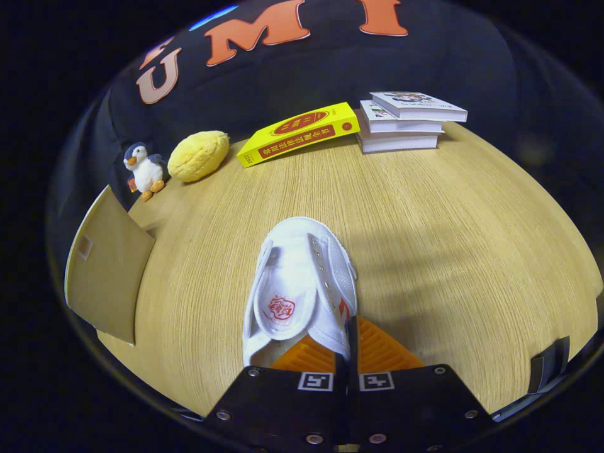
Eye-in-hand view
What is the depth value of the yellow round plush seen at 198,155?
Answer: roughly 0.419 m
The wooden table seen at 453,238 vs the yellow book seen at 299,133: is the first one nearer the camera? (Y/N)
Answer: Y
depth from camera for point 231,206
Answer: roughly 0.338 m
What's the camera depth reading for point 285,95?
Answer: roughly 0.526 m
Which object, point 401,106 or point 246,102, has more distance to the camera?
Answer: point 246,102
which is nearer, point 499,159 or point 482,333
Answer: point 482,333
